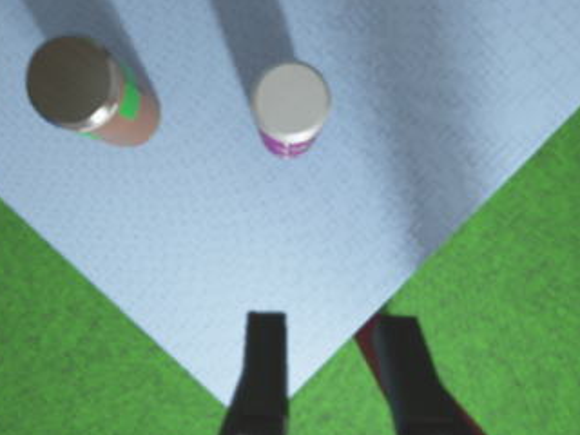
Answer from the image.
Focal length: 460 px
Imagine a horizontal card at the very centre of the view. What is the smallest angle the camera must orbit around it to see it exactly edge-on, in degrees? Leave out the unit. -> 87
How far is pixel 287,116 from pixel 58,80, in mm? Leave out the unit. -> 158
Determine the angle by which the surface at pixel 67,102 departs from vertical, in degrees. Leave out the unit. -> 90
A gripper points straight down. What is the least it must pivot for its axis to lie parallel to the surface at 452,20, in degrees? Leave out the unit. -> 90
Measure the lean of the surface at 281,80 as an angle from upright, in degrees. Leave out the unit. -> 90
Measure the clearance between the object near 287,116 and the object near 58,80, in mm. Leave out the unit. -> 92
